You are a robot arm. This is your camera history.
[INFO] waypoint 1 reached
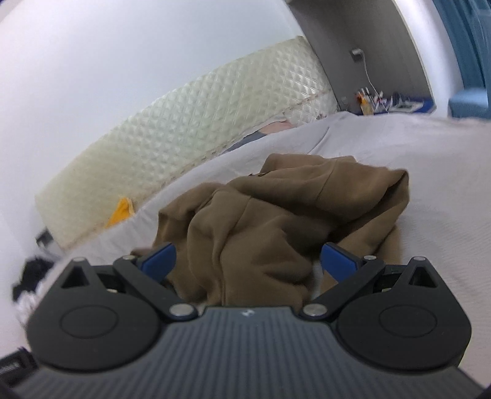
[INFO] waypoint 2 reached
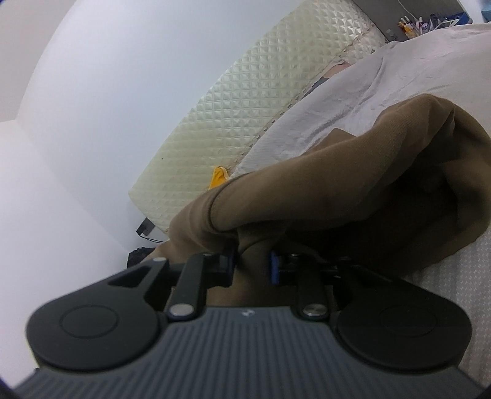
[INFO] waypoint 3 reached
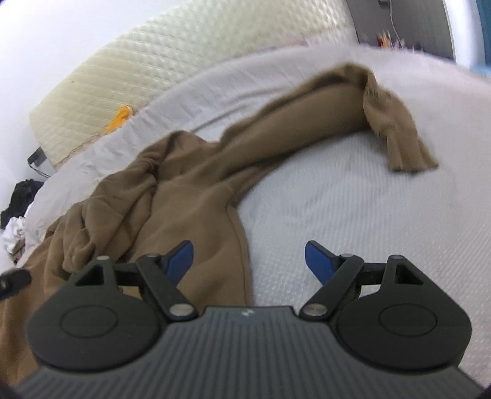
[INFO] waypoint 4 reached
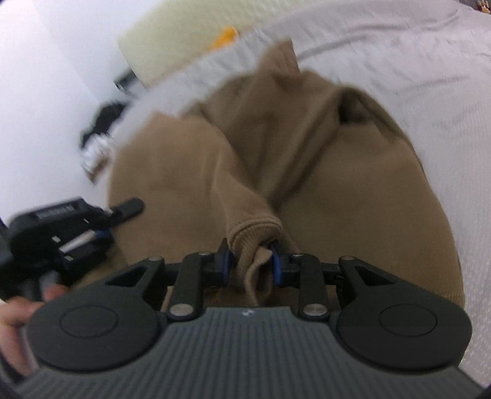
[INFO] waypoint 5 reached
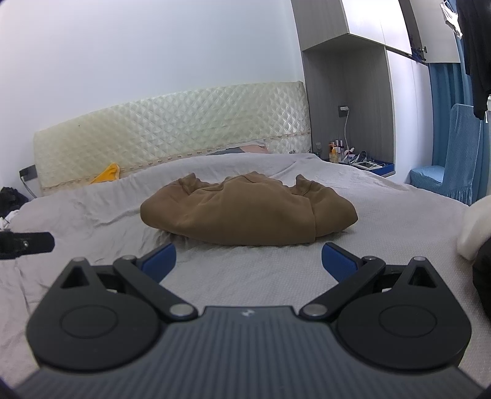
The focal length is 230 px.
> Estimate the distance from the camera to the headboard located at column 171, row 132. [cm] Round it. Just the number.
122
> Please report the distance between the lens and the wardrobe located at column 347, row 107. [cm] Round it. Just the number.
165
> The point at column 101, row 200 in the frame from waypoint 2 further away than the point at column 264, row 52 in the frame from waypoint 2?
yes
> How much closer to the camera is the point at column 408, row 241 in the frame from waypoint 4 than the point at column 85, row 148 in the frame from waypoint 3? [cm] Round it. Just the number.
83
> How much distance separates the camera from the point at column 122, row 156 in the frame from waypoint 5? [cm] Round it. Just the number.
113
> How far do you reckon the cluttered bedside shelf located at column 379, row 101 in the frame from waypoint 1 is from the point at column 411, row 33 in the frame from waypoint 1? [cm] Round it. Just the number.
59
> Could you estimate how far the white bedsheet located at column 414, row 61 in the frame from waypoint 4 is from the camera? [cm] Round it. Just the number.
30
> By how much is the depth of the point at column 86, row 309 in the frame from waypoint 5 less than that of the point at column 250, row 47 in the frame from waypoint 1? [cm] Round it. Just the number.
114
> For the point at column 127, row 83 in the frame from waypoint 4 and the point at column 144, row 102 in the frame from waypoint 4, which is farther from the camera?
point at column 127, row 83 in the frame from waypoint 4
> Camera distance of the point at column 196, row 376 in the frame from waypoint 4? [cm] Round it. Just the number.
4
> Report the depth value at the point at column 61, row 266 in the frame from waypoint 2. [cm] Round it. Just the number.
110
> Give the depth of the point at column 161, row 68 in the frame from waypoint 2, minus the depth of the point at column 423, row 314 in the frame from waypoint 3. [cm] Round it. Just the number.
117
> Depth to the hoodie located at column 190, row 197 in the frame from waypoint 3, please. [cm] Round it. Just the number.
35
